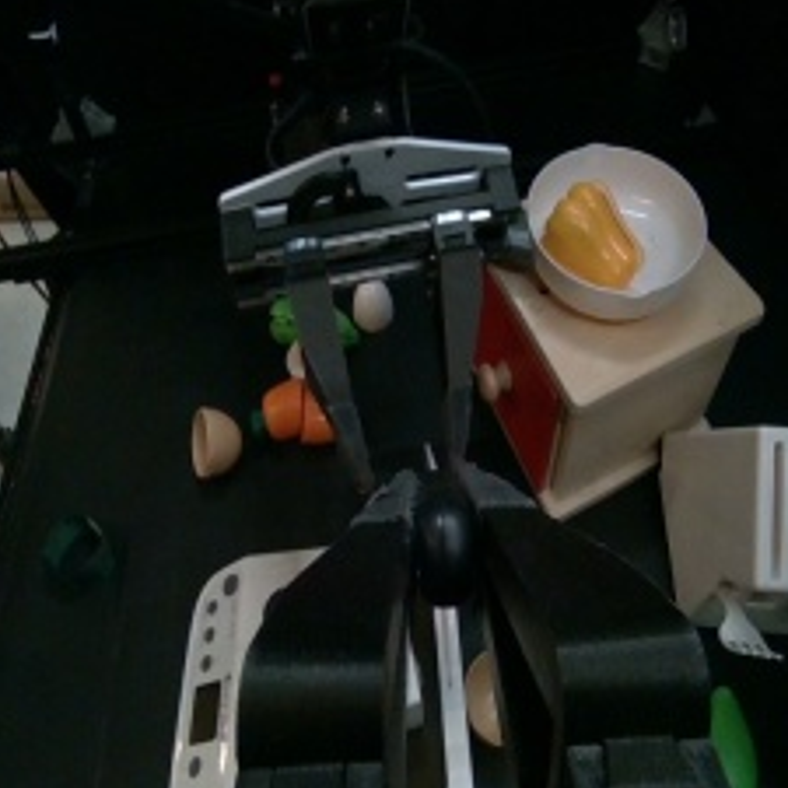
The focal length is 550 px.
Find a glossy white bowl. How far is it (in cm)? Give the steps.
Location: (653, 197)
Opposite edges: (574, 305), (650, 155)
Size in pixels = √((650 - 574)² + (305 - 155)²) = 168 px
True size ≈ 11.4 cm
Depth = focal length × true size / size in pixels = 550 × 11.4 / 168 = 37.3 cm
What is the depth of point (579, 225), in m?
0.339
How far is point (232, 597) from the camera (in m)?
0.371
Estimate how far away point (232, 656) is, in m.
0.351
